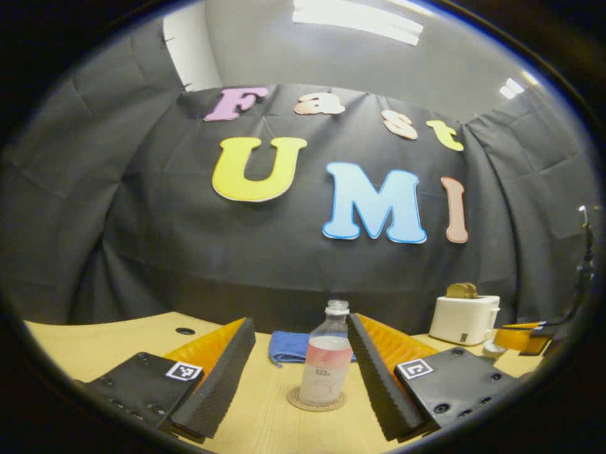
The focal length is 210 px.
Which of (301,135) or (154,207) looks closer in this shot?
(154,207)

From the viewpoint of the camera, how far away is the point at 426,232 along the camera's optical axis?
656mm

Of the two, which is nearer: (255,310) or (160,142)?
(255,310)

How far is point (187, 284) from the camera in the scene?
569mm

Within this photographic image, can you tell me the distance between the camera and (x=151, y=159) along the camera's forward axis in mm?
660

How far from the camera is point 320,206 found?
65.2 centimetres

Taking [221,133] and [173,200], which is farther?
[221,133]

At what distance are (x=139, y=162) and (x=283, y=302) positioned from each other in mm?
909

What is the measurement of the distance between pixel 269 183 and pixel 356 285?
1.559ft

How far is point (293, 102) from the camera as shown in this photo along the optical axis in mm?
841

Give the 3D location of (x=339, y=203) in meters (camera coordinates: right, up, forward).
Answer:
(0.120, 0.087, 0.655)

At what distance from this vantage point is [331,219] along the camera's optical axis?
64.3 centimetres

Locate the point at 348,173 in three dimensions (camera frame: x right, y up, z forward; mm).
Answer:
(164, 219, 693)

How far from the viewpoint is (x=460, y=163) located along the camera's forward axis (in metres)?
0.809

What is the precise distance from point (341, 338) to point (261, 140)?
79.3cm

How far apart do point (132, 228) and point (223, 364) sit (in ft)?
2.622

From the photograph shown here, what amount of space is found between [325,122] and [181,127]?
0.693 meters

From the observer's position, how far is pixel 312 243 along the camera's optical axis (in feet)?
2.019

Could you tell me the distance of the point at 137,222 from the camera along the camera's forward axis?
581 millimetres

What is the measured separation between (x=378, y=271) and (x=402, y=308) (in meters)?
0.184

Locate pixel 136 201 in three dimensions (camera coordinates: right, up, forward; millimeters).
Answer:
(-665, 122, 600)
